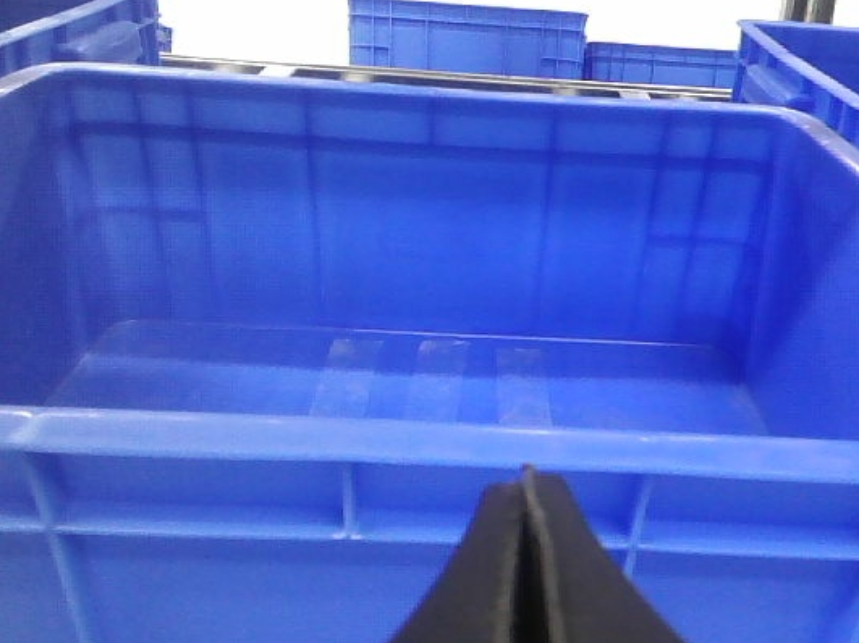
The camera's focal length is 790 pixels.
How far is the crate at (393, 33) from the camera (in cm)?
139.5
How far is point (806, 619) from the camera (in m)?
0.216
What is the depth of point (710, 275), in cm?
50.2
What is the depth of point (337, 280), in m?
0.496
